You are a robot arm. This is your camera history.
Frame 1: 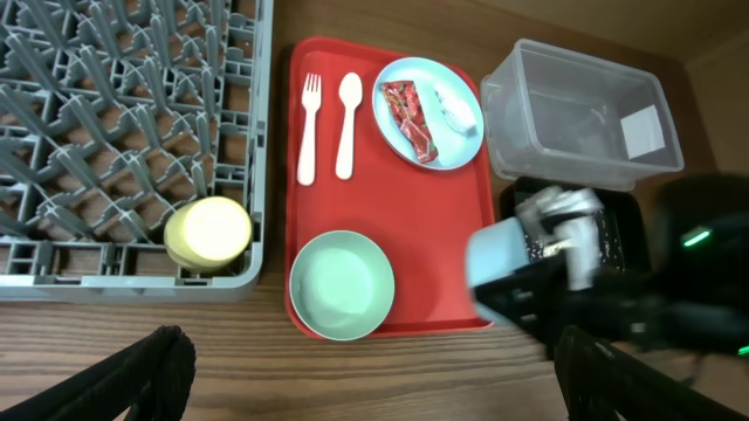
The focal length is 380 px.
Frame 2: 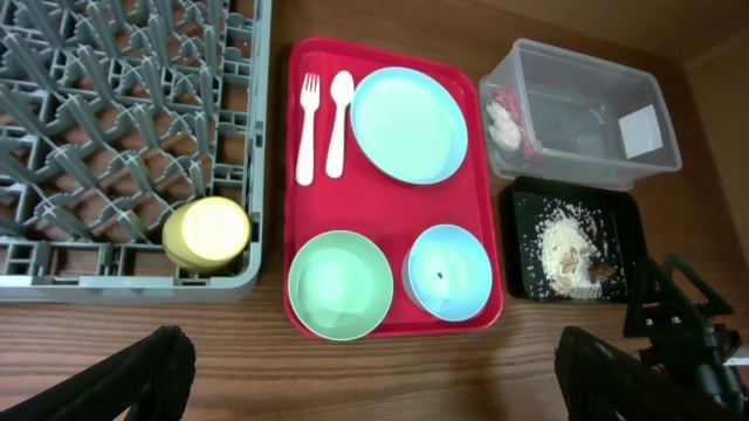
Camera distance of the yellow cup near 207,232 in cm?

32.8 centimetres

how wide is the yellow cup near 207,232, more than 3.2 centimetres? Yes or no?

yes

